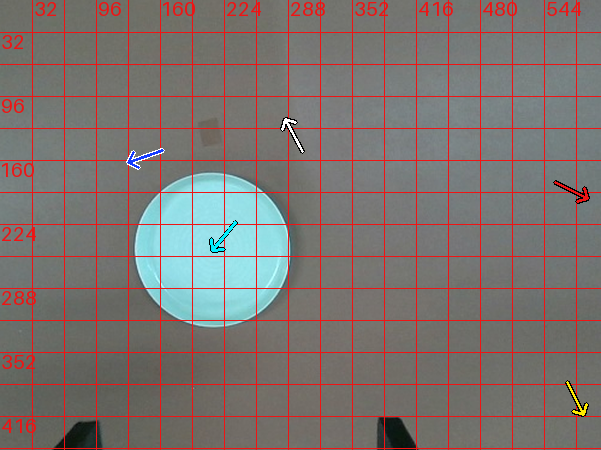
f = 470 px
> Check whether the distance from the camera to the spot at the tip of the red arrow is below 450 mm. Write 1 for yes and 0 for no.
0
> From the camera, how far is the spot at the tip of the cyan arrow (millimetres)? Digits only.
559
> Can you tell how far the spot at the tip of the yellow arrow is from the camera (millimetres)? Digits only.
597
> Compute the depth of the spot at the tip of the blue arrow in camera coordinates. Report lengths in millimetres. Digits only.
549
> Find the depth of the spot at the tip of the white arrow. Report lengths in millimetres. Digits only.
556
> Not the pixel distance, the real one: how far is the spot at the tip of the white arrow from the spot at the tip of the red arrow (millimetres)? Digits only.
372
